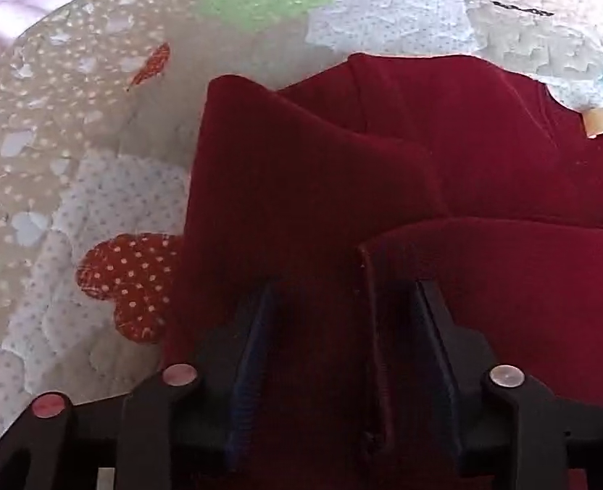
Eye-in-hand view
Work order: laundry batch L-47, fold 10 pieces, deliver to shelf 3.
Q1. Distance from pixel (391, 228) to the dark red garment at (562, 293)?
A1. around 0.06 m

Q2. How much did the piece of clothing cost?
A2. I can't tell its price from the photo.

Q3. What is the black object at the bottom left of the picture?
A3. It looks like part of a robot gripper.

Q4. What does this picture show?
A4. A dark red piece of clothing lies folded on a quilted, patterned cover, with two black gripper parts in front of it.

Q5. Measure how much further back pixel (32, 1) is relative to pixel (362, 348).
A5. around 0.12 m

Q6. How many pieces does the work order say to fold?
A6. 10 pieces

